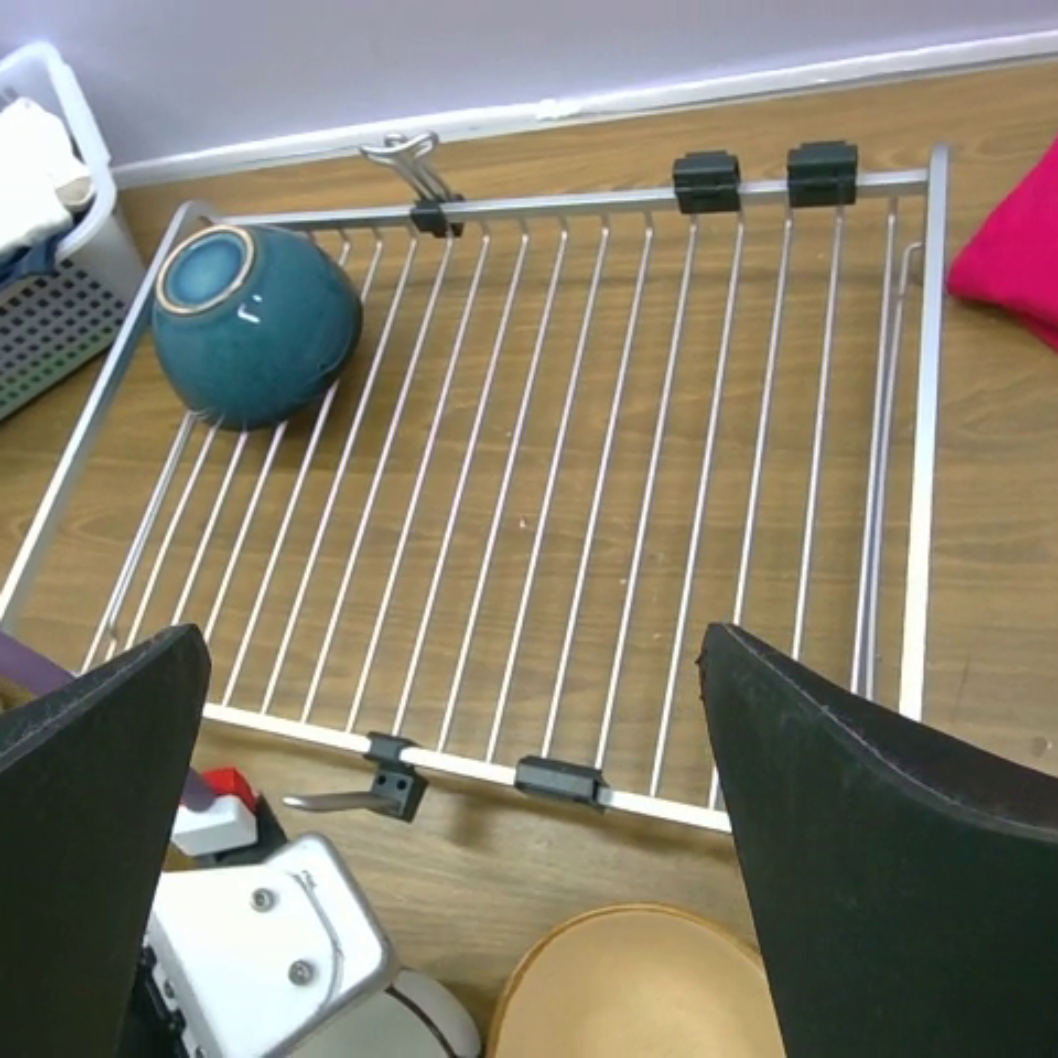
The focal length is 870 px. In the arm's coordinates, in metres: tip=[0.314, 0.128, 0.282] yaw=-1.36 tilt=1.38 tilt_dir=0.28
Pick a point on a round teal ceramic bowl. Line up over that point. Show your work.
Round teal ceramic bowl: pixel (254, 320)
Spot straight below the gripper: (673, 860)
Gap right in the picture ≈ -0.171 m
Gap up in the picture ≈ 0.260 m
Picture right, in the arm's axes = (cos(yaw), sin(yaw)) = (cos(-1.36), sin(-1.36)) = (0.209, -0.978)
Picture up, in the arm's axes = (-sin(yaw), cos(yaw)) = (0.978, 0.209)
Move = gap right × picture right + gap up × picture up = -0.171 × (0.209, -0.978) + 0.260 × (0.978, 0.209) = (0.219, 0.222) m
Target = tip + move = (0.314, 0.128) + (0.219, 0.222) = (0.533, 0.350) m
Length of the move = √(0.219² + 0.222²) = 0.312 m
Lined up already (within 0.02 m)? 0.312 ≥ 0.02, so no
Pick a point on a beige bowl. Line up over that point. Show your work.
Beige bowl: pixel (627, 979)
Spot straight below the gripper: (673, 860)
Gap right in the picture ≈ -0.021 m
Gap up in the picture ≈ -0.046 m
Picture right, in the arm's axes = (cos(yaw), sin(yaw)) = (cos(-1.36), sin(-1.36)) = (0.209, -0.978)
Picture up, in the arm's axes = (-sin(yaw), cos(yaw)) = (0.978, 0.209)
Move = gap right × picture right + gap up × picture up = -0.021 × (0.209, -0.978) + (-0.046) × (0.978, 0.209) = (-0.049, 0.011) m
Target = tip + move = (0.314, 0.128) + (-0.049, 0.011) = (0.265, 0.139) m
Length of the move = √((-0.049)² + 0.011²) = 0.050 m
Lined up already (within 0.02 m)? 0.050 ≥ 0.02, so no
